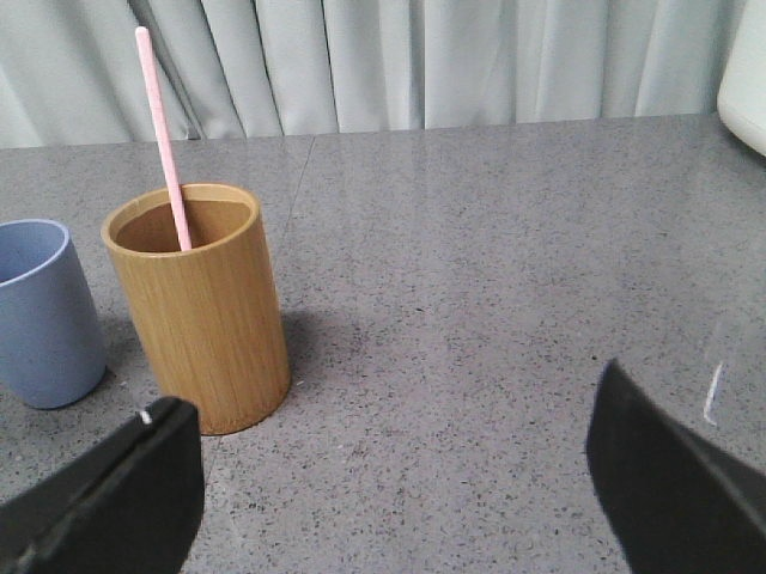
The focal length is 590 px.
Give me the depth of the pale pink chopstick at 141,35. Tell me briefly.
It's roughly 327 millimeters from the lens.
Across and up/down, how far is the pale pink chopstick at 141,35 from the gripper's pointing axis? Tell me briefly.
You'd move 135 millimeters to the left and 79 millimeters up.
